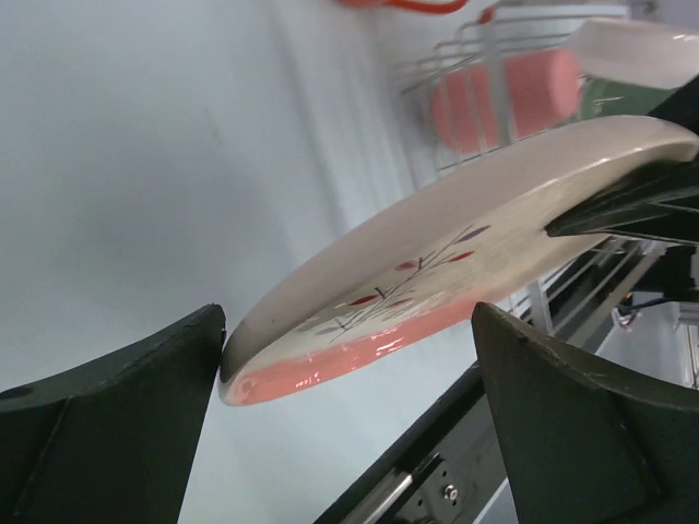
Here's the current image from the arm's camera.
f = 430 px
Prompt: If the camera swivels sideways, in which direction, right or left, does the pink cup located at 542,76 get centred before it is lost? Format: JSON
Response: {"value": "right"}

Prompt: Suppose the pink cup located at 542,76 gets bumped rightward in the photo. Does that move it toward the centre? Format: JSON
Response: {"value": "no"}

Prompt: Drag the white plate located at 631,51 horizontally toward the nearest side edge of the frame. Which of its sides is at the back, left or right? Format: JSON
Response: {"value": "left"}

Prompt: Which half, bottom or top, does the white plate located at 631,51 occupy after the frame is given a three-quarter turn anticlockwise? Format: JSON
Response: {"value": "bottom"}

